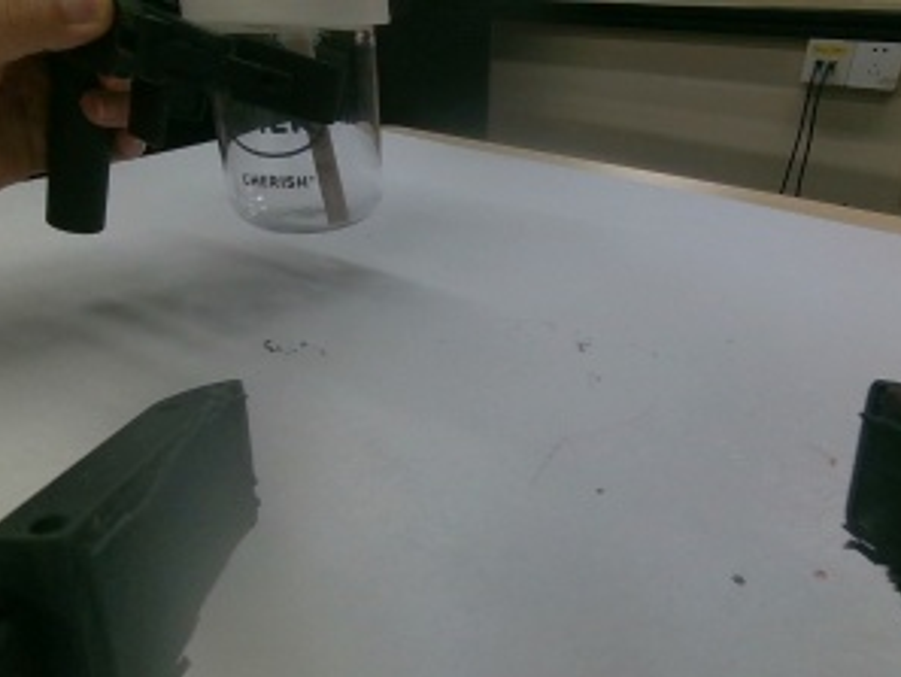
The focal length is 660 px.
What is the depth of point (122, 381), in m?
0.257
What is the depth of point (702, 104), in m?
1.452
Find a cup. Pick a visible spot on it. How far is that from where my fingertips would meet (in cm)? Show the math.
Where the fingertips would meet: pixel (542, 402), depth ≈ 11.2 cm
Cup: pixel (301, 165), depth ≈ 27.9 cm
Ahead = object depth - fingertip depth = 27.9 - 11.2 = 16.7 cm
Right of the fingertips ≈ -8.9 cm
Down from the fingertips ≈ -9.0 cm
Total distance = √(ahead² + right² + down²) = √(16.7² + (-8.9)² + (-9.0)²) = 21.0 cm
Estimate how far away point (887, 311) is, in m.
0.295
